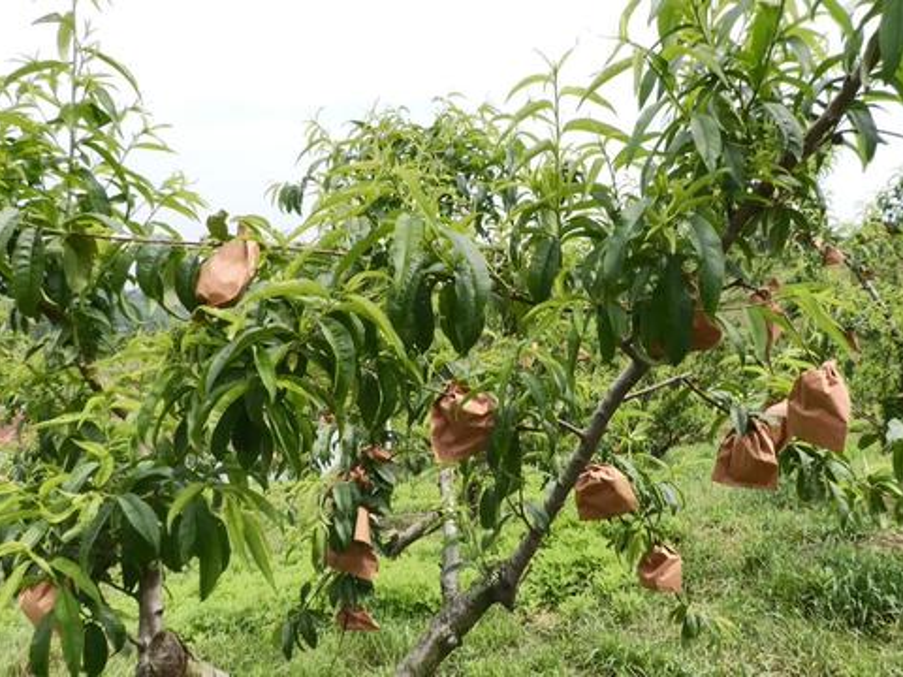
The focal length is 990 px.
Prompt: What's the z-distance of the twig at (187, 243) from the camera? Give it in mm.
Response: 1434

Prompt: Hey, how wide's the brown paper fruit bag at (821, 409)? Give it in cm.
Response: 9.8

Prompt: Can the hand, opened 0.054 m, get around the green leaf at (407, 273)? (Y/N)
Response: Y

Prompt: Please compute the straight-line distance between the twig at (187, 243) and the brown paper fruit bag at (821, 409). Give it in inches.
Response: 39.2

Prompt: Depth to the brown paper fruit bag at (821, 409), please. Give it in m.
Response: 1.564

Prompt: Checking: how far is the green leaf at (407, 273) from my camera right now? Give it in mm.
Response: 1264

